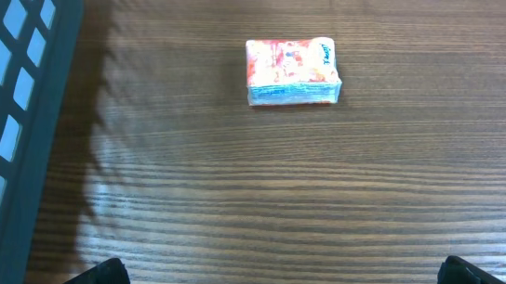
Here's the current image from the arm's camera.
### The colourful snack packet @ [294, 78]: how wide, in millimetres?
69 millimetres.

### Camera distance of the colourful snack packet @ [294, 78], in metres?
0.235 metres.

